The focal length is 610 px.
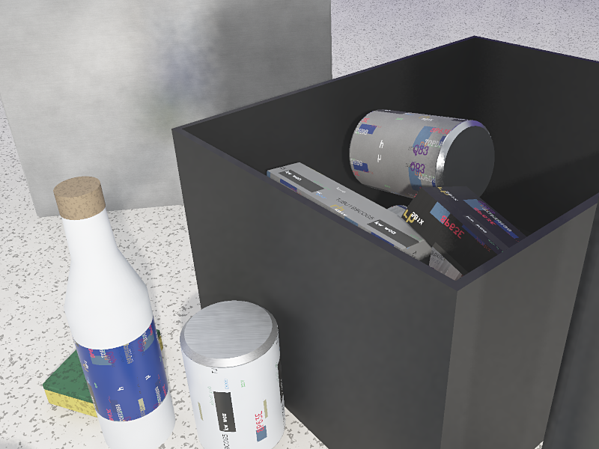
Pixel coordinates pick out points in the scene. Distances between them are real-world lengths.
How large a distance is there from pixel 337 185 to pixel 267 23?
1.021ft

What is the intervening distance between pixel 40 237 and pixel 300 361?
474 mm

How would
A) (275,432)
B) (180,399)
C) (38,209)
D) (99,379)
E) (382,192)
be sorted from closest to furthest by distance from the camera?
(99,379) < (275,432) < (180,399) < (382,192) < (38,209)

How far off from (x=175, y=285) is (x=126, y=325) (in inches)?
10.21

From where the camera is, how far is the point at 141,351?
456mm

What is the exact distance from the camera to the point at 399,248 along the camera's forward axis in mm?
438

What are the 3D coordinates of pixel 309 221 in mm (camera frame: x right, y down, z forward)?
(7, -2, 396)

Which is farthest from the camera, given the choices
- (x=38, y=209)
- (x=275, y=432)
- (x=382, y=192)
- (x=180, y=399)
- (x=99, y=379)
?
(x=38, y=209)

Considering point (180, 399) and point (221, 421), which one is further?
point (180, 399)

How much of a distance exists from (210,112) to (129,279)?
1.315 feet

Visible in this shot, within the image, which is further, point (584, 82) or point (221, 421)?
point (584, 82)

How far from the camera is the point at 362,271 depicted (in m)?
0.37

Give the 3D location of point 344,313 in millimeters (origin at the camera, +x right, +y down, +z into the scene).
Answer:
(30, 59, 402)

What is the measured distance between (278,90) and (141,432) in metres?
0.46

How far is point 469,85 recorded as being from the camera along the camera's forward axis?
0.74 metres

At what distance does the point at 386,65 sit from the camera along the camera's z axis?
0.64 metres

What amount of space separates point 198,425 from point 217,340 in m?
0.08

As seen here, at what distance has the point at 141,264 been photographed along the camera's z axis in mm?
736

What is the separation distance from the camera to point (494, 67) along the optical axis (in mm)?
707

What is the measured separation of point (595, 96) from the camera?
0.62 meters

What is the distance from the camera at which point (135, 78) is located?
76.2cm

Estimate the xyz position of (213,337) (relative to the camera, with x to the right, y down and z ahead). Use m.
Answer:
(-0.064, 0.083, 0.453)

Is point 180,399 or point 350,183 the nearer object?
point 180,399
